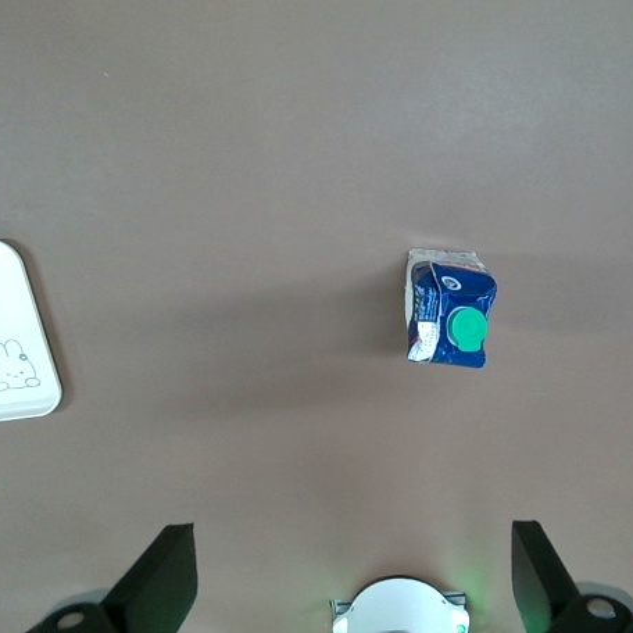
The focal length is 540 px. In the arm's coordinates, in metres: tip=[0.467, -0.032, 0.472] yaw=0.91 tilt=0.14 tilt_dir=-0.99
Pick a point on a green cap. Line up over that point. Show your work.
Green cap: pixel (467, 325)
Going straight down, the gripper lands at: (394, 284)
Gap right in the image ≈ 0.063 m
Gap up in the image ≈ -0.002 m
Image right, in the arm's axes = (cos(yaw), sin(yaw)) = (cos(0.91), sin(0.91)) = (0.614, 0.790)
Image up, in the arm's axes = (-sin(yaw), cos(yaw)) = (-0.790, 0.614)
Move = gap right × image right + gap up × image up = 0.063 × (0.614, 0.790) + (-0.002) × (-0.790, 0.614) = (0.040, 0.049) m
Goal = tip + move = (0.467, -0.032) + (0.040, 0.049) = (0.507, 0.017) m
Length of the move = √(0.040² + 0.049²) = 0.063 m
Lined up to begin with (within 0.02 m)? 0.063 ≥ 0.02, so no
